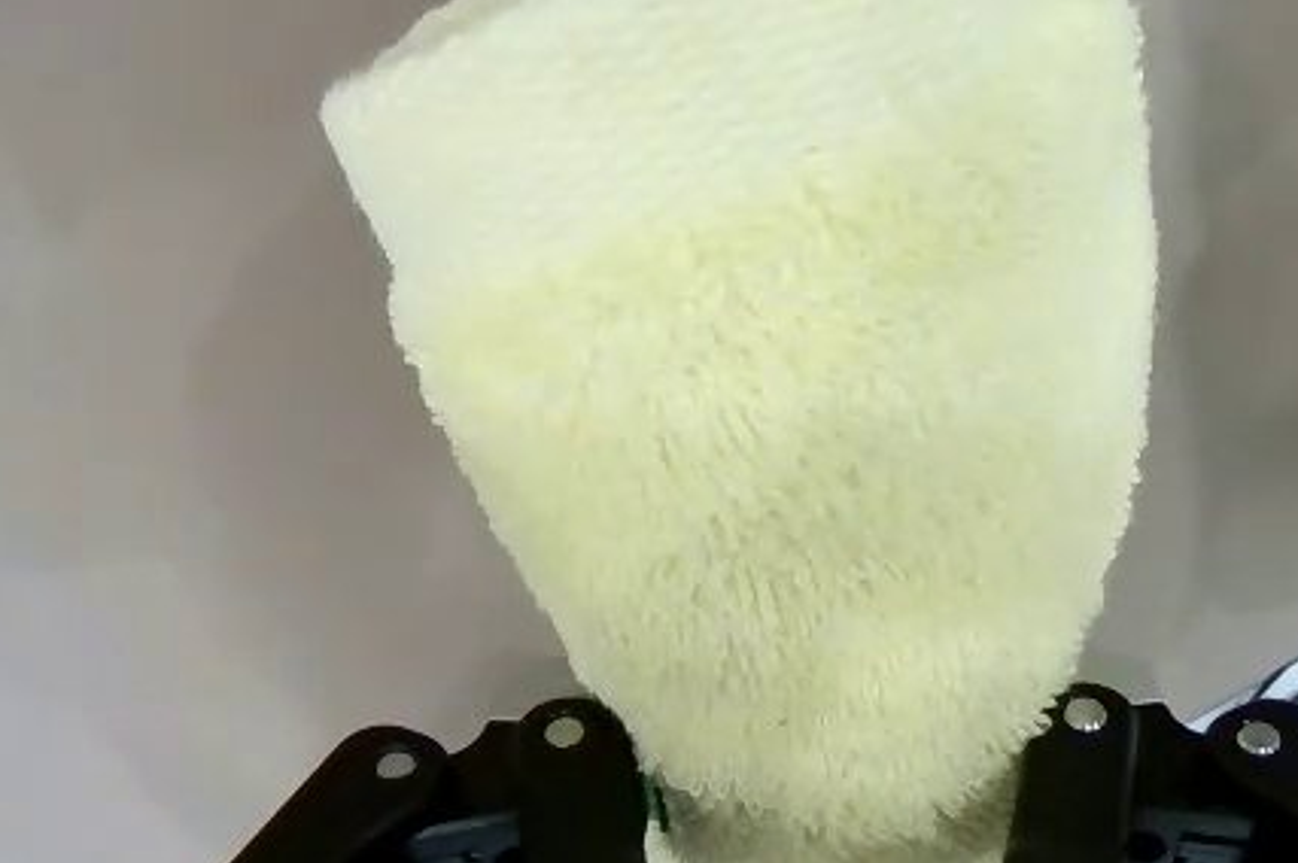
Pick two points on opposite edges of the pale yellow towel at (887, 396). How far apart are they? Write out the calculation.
Real span ≈ 6.9 cm
Opposite edges: (516, 563), (1156, 276)
Apparent span = √((1156 - 516)² + (563 - 276)²) = 701 px
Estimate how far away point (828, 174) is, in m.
0.087
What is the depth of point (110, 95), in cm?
12.4
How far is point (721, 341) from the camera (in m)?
0.091
